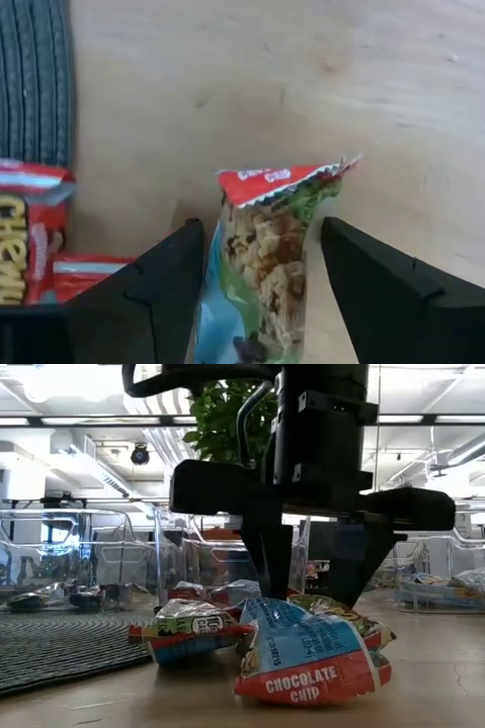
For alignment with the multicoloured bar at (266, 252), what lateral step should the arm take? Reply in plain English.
Should be 0.004 m to the left.

